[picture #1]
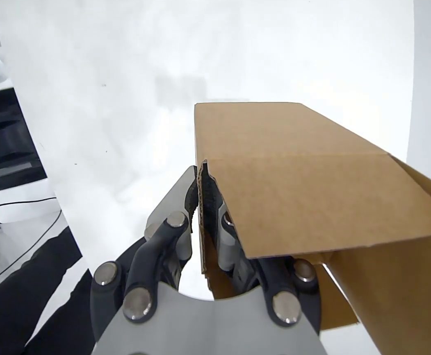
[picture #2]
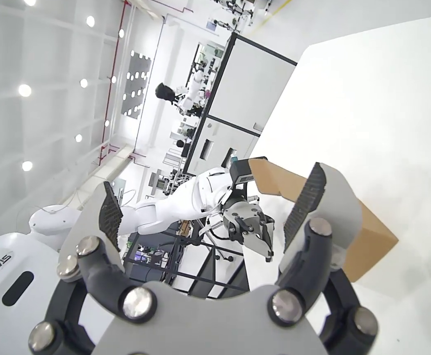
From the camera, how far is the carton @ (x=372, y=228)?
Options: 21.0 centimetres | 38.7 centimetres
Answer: 21.0 centimetres
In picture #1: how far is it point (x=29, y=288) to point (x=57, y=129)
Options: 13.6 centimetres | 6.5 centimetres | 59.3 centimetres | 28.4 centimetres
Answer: 59.3 centimetres
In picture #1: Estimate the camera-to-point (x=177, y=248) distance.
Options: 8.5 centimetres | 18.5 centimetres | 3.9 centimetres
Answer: 8.5 centimetres
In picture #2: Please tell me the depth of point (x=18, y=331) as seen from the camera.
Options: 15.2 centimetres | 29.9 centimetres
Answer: 29.9 centimetres
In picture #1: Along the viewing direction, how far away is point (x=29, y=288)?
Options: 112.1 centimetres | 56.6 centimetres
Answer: 56.6 centimetres
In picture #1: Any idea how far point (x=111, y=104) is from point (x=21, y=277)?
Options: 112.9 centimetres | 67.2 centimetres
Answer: 67.2 centimetres
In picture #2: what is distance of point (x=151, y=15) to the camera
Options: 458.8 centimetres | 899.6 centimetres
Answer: 458.8 centimetres
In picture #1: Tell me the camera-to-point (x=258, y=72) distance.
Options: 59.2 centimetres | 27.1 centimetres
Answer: 27.1 centimetres
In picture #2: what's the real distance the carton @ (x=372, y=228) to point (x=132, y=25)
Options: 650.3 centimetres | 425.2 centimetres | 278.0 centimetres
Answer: 650.3 centimetres
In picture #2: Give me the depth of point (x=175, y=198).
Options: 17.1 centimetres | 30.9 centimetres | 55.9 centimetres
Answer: 55.9 centimetres
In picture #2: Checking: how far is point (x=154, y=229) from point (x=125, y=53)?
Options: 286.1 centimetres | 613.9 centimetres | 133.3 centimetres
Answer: 613.9 centimetres
